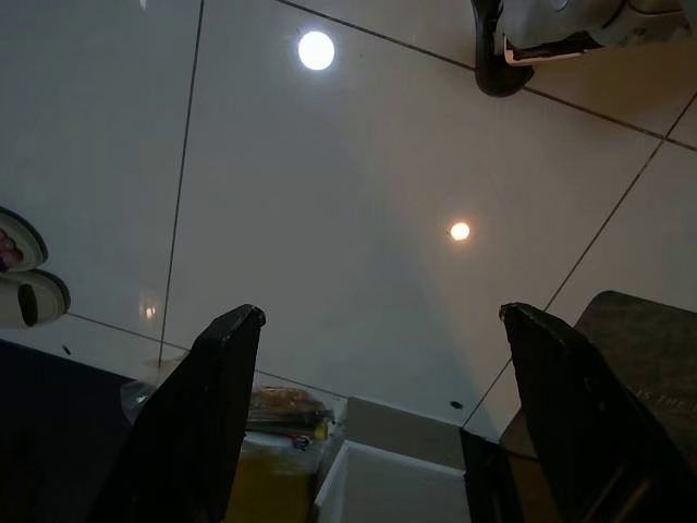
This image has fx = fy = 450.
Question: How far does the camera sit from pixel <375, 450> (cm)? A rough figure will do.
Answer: 78

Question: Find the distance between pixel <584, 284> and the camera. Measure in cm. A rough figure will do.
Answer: 68

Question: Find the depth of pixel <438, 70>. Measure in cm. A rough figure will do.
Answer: 55

